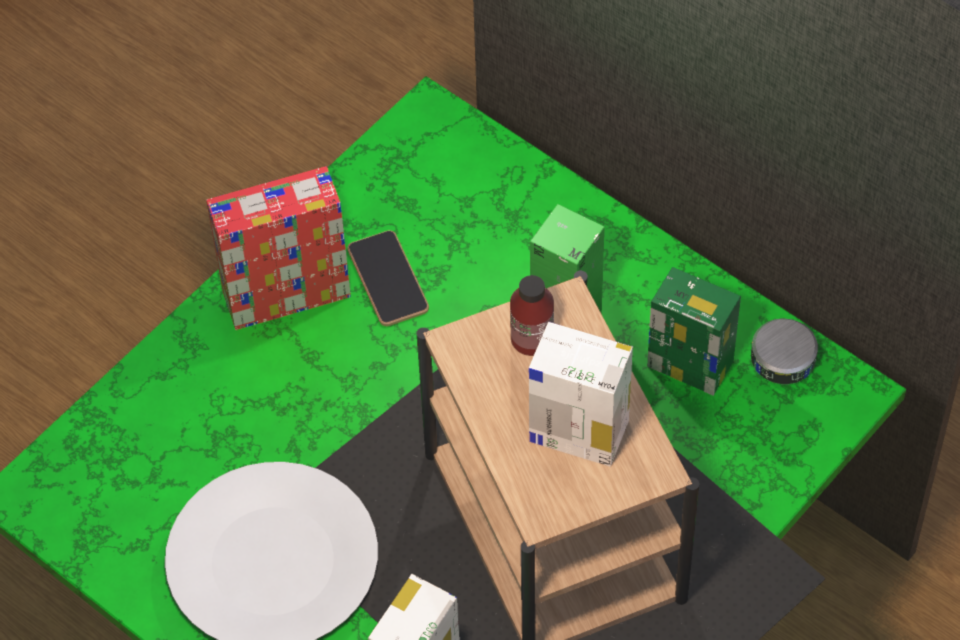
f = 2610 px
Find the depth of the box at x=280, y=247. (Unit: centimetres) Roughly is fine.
I'd say 335 centimetres.
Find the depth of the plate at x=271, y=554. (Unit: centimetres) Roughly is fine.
I'd say 327 centimetres.
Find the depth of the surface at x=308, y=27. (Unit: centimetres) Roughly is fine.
I'd say 457 centimetres.
